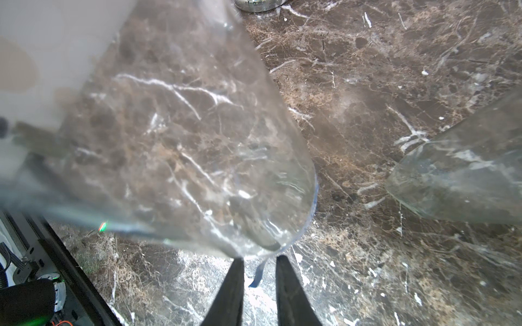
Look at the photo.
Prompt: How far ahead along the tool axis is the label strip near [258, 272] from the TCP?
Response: 7.9 cm.

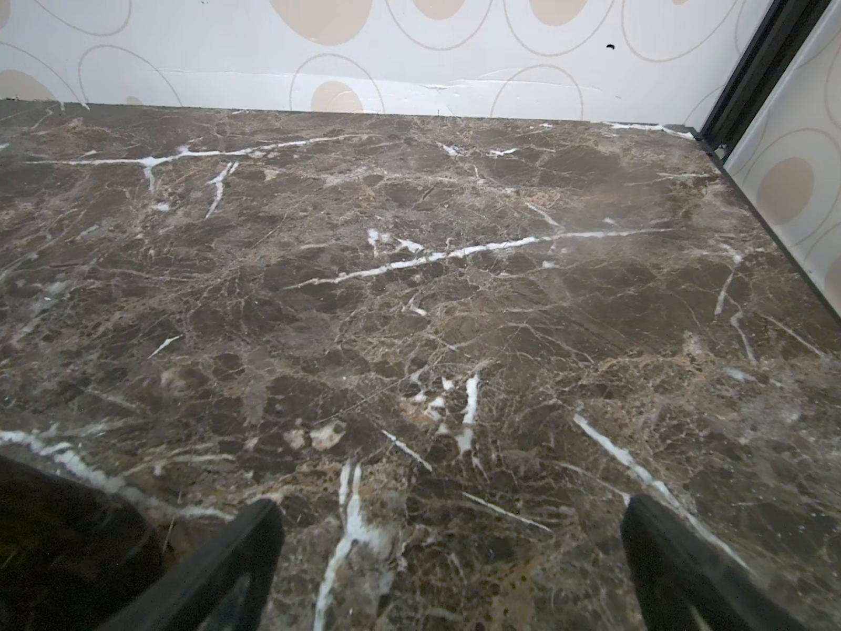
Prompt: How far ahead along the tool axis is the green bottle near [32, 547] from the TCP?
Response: 2.3 cm.

